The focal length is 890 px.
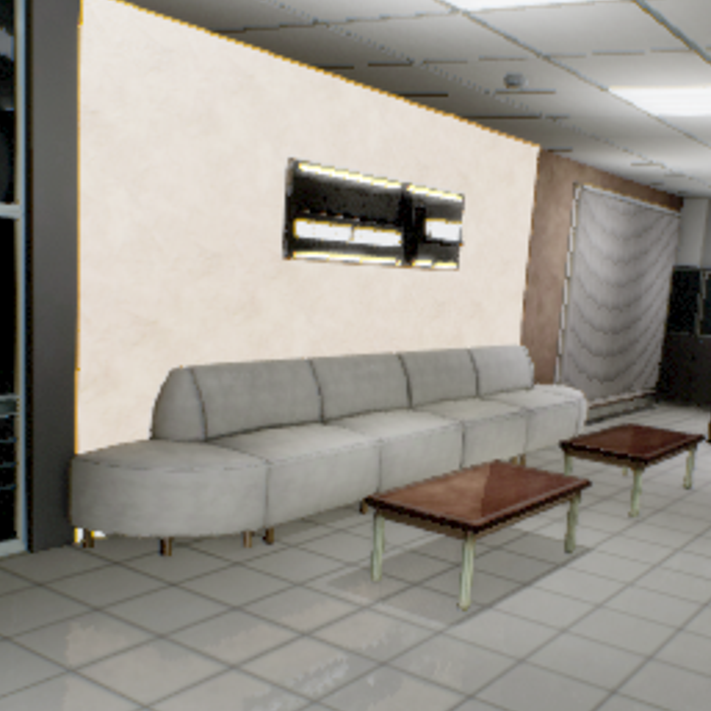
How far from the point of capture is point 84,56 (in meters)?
5.55

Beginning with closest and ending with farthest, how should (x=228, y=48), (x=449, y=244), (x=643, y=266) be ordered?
(x=228, y=48) → (x=449, y=244) → (x=643, y=266)

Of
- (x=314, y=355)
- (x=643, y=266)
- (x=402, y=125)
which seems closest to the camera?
(x=314, y=355)

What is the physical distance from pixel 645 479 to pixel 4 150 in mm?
6212

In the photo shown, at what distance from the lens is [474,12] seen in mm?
4954

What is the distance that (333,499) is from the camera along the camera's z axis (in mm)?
6366

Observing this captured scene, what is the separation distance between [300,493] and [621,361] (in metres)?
7.72

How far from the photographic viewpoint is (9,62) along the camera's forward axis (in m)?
5.29

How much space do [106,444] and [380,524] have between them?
1.91m

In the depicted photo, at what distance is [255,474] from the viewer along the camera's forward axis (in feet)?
18.8

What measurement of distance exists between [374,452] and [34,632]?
9.45 feet

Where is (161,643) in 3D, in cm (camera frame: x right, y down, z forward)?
(-93, 142, 438)

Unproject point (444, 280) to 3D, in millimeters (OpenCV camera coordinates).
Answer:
(915, -712, 8805)

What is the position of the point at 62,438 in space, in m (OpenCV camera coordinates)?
(-1.76, 0.53, 5.65)

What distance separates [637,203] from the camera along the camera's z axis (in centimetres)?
1216

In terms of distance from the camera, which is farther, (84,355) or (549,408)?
(549,408)

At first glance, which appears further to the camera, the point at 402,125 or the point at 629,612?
the point at 402,125

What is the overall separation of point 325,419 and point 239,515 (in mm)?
1613

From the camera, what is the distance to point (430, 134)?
8.32m

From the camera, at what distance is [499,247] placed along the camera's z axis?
958cm

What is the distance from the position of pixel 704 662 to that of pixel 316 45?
4.57 metres

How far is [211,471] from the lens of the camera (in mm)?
5580

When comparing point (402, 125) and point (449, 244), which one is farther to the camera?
point (449, 244)
